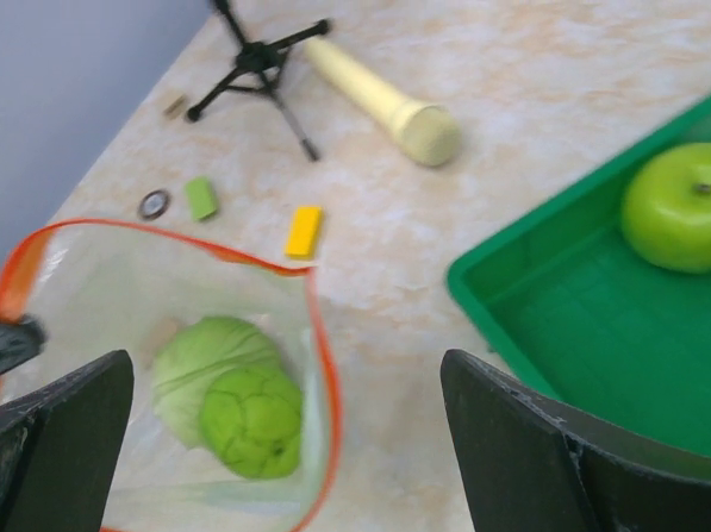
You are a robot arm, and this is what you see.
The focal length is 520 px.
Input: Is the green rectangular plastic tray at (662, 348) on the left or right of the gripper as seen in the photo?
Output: Right
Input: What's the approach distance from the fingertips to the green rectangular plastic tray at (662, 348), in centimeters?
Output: 10.1 cm
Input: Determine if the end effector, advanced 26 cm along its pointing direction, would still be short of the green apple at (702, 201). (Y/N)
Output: N
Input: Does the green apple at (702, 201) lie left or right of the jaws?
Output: Right
